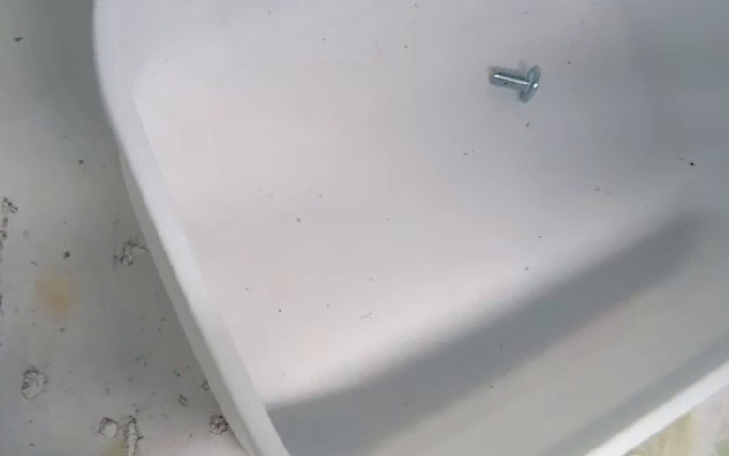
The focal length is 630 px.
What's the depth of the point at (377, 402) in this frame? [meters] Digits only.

0.211

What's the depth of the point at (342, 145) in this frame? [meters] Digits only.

0.226

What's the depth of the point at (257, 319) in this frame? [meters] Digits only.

0.199

